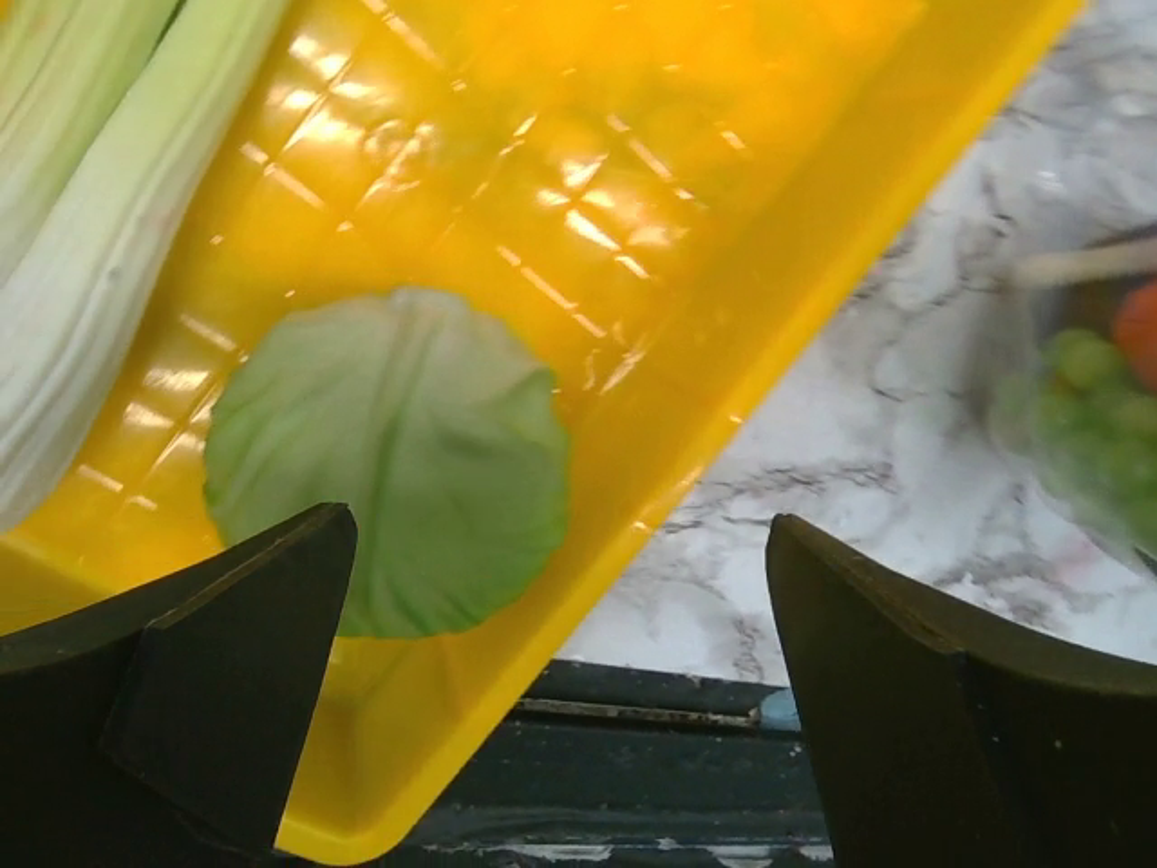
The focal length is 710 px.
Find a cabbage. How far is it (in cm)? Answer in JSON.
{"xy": [400, 405], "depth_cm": 17.0}
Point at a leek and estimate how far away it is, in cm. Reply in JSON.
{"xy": [75, 299], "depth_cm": 17.2}
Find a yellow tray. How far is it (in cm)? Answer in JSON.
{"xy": [660, 181], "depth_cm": 24.8}
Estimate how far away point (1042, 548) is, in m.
0.372
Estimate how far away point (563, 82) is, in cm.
22.9
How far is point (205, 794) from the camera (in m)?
0.094
